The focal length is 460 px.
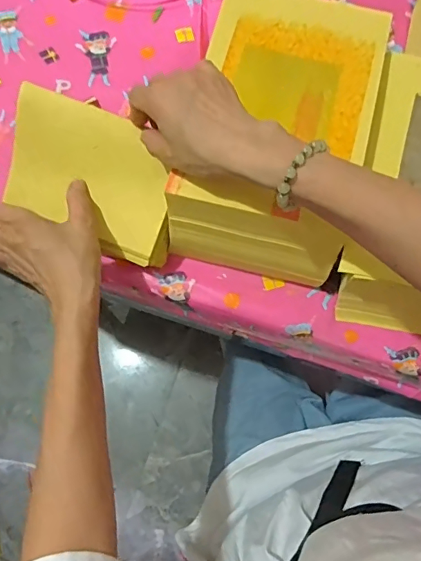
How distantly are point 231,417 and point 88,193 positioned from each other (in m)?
0.362

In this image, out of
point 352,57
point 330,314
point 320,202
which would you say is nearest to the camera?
point 320,202

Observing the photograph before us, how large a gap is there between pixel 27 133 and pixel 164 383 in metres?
0.834

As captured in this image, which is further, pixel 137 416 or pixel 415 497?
pixel 137 416

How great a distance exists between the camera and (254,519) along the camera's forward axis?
19.38 inches

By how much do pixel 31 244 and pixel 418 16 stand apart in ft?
1.635

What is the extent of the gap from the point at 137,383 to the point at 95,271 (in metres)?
0.829

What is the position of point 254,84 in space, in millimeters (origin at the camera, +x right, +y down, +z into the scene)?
(39, -172, 417)

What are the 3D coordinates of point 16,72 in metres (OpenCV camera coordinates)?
(-0.219, -0.234, 0.553)

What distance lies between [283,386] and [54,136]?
426 mm

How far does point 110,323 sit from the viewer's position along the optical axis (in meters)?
1.217

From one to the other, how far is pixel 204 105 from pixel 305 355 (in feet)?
0.932

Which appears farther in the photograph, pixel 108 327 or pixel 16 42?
pixel 108 327

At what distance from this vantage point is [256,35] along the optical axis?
432 millimetres

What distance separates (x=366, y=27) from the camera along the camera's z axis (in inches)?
16.72

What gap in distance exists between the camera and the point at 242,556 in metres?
0.459

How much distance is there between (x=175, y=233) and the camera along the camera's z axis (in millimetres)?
438

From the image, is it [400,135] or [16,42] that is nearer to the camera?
[400,135]

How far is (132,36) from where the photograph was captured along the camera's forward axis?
56.3 centimetres

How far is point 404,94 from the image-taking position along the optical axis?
1.417ft

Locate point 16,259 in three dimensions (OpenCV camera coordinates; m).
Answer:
(-0.163, -0.017, 0.401)

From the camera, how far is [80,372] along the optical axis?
1.179 ft

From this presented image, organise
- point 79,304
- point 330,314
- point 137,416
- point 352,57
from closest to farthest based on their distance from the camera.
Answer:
point 79,304
point 352,57
point 330,314
point 137,416
